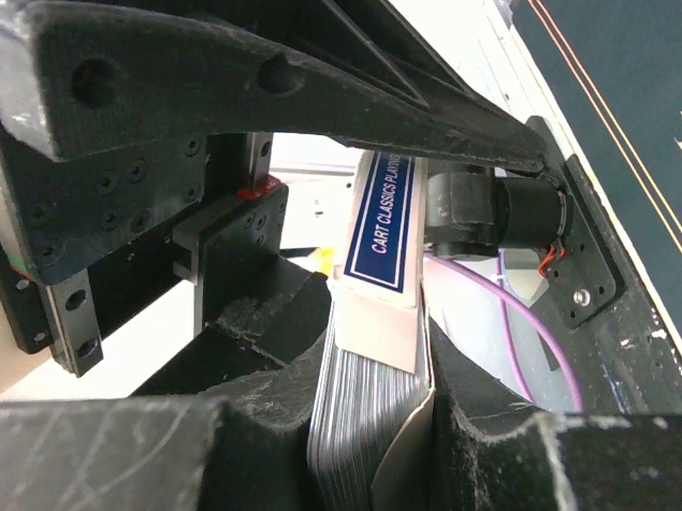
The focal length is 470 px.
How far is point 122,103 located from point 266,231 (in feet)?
0.362

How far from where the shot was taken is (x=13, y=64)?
0.070 metres

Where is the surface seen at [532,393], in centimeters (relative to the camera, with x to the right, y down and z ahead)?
(18.7, 13.5, 43.7)

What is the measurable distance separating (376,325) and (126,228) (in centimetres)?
7.2

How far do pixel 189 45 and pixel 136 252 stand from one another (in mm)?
81

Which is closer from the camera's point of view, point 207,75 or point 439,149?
point 207,75

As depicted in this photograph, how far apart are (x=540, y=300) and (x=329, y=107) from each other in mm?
380

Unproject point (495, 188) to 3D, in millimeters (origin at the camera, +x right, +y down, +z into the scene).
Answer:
(123, -54, 361)

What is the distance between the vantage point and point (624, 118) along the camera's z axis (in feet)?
1.076

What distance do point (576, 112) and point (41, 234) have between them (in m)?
0.404

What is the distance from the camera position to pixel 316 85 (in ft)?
0.321

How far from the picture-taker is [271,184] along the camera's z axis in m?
0.183

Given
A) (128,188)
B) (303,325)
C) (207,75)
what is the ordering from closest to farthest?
(207,75), (128,188), (303,325)

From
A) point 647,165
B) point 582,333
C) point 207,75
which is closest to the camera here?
point 207,75

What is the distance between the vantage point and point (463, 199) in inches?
13.31

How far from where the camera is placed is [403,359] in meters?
0.076

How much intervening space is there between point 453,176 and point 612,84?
146 millimetres

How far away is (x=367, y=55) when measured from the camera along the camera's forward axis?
0.395 ft

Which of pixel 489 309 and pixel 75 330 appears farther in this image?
pixel 489 309

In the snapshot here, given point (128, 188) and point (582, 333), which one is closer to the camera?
point (128, 188)

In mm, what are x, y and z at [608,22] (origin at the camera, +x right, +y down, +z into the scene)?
(209, -184, 344)

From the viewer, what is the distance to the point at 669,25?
0.289 m

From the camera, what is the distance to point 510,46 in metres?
0.487
